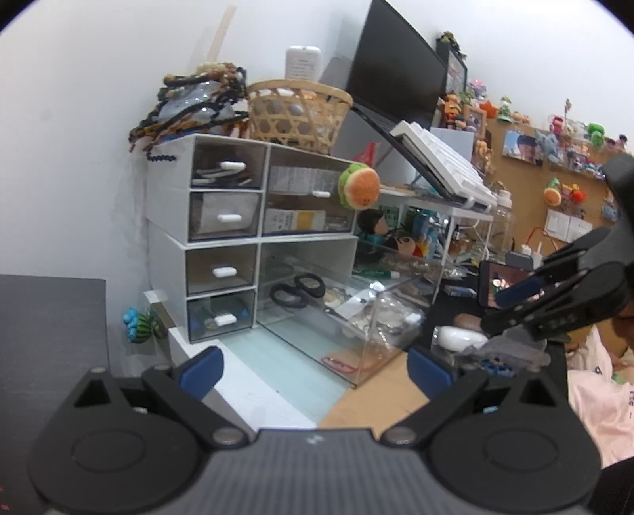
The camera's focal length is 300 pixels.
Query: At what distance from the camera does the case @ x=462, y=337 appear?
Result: Roughly 27.5cm from the viewpoint.
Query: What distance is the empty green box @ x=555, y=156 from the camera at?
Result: I can't answer that: there isn't an empty green box in the photo.
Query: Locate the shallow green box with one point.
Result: I can't spot any shallow green box.
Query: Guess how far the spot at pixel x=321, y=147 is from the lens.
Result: 28.6cm, roughly.
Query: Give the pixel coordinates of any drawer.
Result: x=349, y=313
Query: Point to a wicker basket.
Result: x=297, y=111
